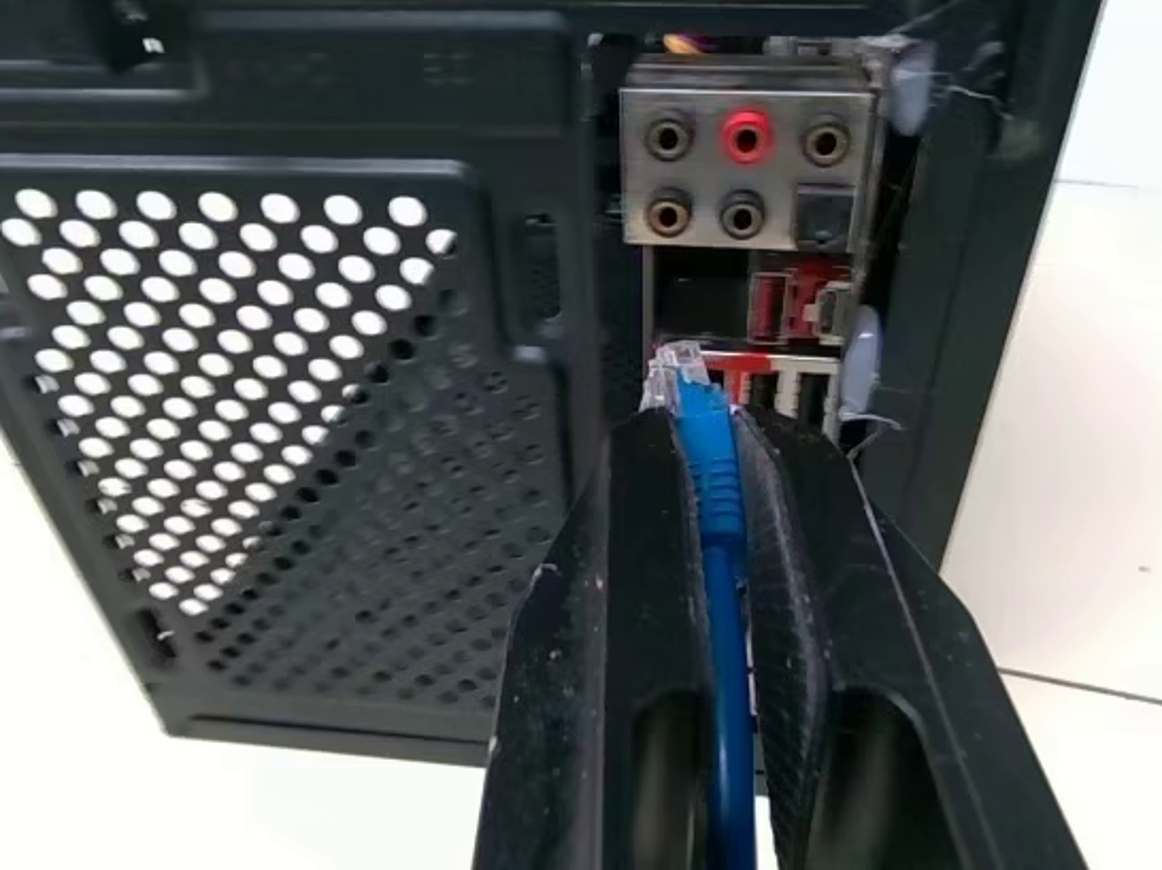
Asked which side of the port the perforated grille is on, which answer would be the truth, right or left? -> Left.
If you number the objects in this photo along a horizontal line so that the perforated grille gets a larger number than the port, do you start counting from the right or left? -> Right.
